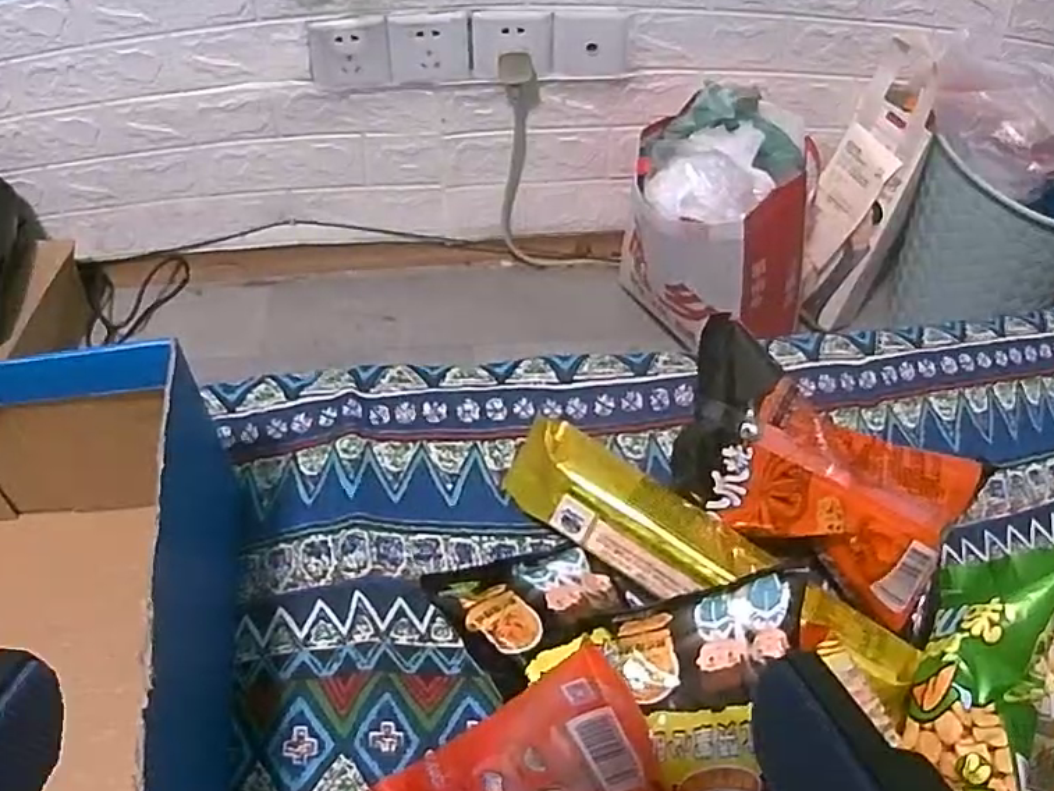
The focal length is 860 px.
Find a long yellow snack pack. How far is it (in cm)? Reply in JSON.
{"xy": [673, 550], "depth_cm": 34.8}
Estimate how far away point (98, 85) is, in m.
0.87
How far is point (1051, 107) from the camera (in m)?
0.62
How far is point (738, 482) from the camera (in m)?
0.35
